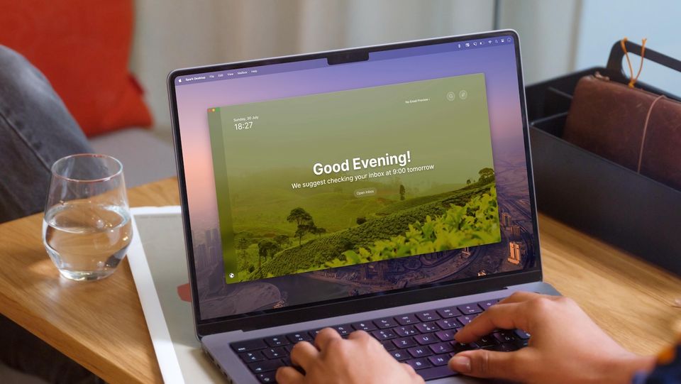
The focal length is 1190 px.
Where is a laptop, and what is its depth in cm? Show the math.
Position in the image: (357, 198)
Endpoints: (187, 238), (530, 161)
Span in the image = sqrt((530 - 187)**2 + (238 - 161)**2) = 352 px
Actual span ~ 32.6 cm
Distance from the camera = focal length * actual span / span in the image = 1190 * 32.6 / 352 = 110.2 cm
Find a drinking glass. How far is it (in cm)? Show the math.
Position in the image: (86, 216)
Endpoints: (85, 280), (88, 153)
Span in the image = sqrt((88 - 85)**2 + (280 - 153)**2) = 127 px
Actual span ~ 12.1 cm
Distance from the camera = focal length * actual span / span in the image = 1190 * 12.1 / 127 = 113.4 cm
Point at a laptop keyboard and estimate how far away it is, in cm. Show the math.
Position in the image: (396, 340)
Endpoints: (237, 353), (526, 333)
Span in the image = sqrt((526 - 237)**2 + (353 - 333)**2) = 290 px
Actual span ~ 25.7 cm
Distance from the camera = focal length * actual span / span in the image = 1190 * 25.7 / 290 = 105.5 cm
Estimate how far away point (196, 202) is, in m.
1.069
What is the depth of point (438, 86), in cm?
112.3
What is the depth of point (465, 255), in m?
1.132
